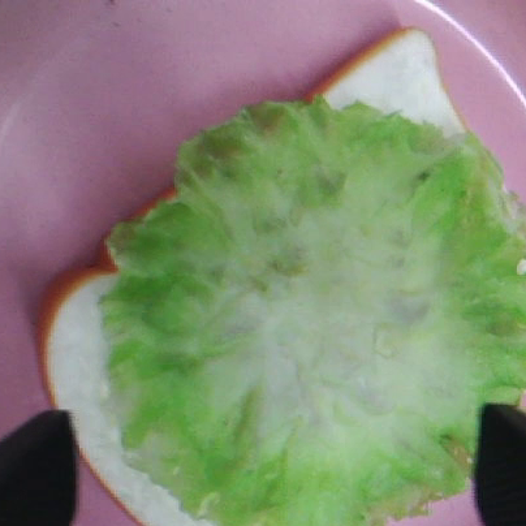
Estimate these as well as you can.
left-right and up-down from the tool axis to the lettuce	Right: 12 mm, then up: 8 mm.
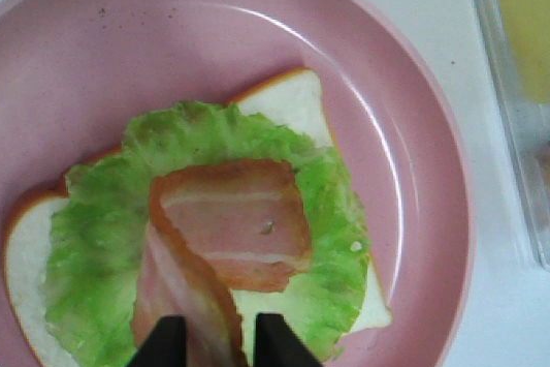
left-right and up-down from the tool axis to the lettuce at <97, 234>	Left: 39 mm, then up: 7 mm.
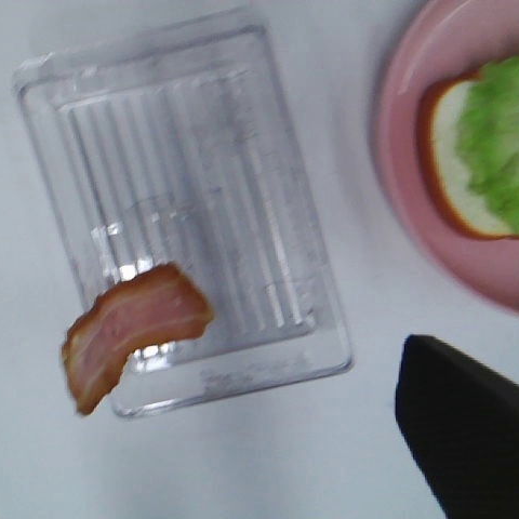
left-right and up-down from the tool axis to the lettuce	Right: 171 mm, then up: 15 mm.
